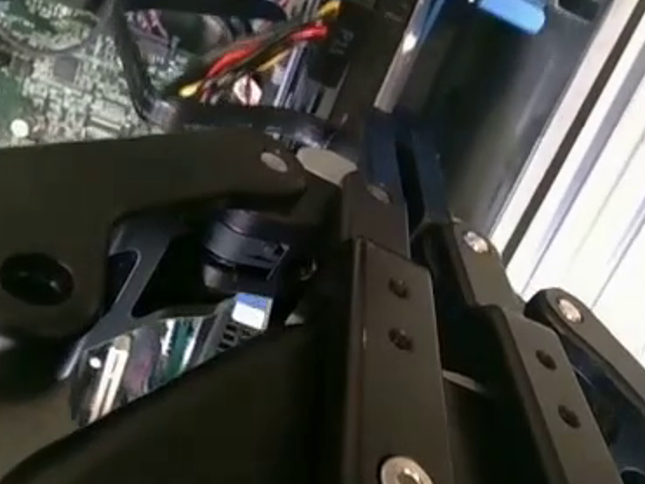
Relative to the camera, the point at (x=61, y=437) sits at a depth of 6.9 cm.
The camera's distance to the point at (x=360, y=453) comes out to 6.8 cm.
Comparing the point at (x=284, y=349) and the point at (x=2, y=444), the more distant object is the point at (x=284, y=349).
